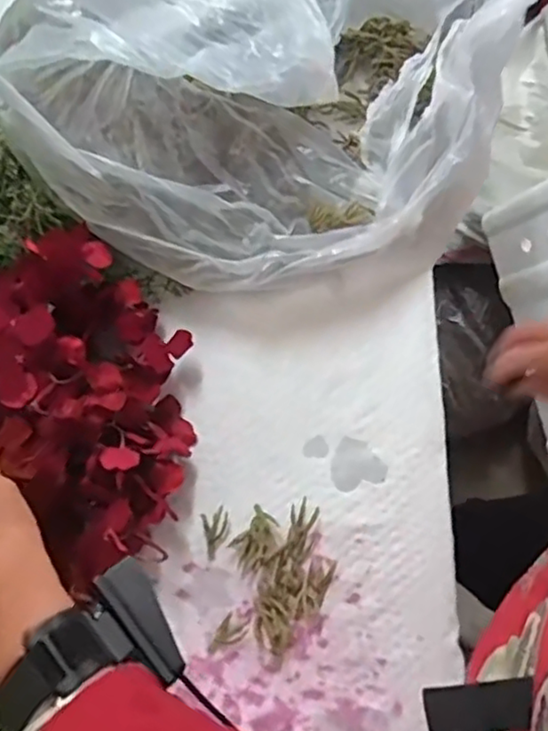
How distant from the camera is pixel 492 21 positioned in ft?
1.871

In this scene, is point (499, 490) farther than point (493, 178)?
Yes

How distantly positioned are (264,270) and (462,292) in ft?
2.439

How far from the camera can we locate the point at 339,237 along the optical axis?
0.554m

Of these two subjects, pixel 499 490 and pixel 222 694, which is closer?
pixel 222 694

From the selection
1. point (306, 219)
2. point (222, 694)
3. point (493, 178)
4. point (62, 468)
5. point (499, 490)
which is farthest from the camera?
point (499, 490)

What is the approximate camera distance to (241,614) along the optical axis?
1.768ft

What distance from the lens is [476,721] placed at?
0.383 meters

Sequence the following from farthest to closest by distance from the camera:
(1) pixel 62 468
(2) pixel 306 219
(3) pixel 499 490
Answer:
(3) pixel 499 490 > (2) pixel 306 219 > (1) pixel 62 468

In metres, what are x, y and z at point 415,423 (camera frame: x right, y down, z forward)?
(0.125, 0.050, 0.574)

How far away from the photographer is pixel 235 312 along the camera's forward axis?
591 mm

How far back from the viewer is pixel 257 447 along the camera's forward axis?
0.574m

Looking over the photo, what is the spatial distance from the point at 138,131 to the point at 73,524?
318 mm

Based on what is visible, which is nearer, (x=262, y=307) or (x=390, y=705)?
(x=390, y=705)

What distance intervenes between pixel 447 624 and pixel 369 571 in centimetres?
7.3

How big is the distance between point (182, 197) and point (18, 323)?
16.3 cm

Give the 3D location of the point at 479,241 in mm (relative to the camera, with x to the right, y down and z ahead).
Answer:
(344, -208, 1061)

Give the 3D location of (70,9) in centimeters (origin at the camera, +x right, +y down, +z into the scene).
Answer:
(-15.6, -27.3, 48.3)

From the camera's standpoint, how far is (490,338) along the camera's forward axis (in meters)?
1.174

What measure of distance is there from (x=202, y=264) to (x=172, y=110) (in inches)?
5.42

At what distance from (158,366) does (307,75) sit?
10.95 inches

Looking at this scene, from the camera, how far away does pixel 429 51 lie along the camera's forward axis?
62.5 cm

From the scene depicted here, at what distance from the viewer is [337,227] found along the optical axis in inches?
22.76
